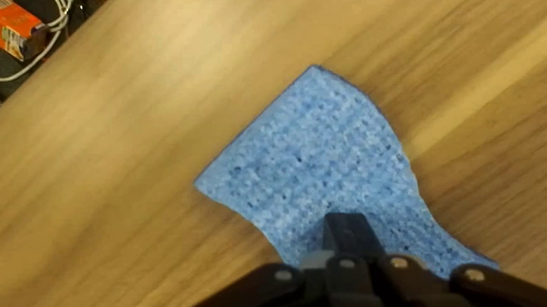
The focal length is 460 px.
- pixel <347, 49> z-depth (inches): 7
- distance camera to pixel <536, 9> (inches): 7
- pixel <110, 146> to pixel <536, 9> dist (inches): 7
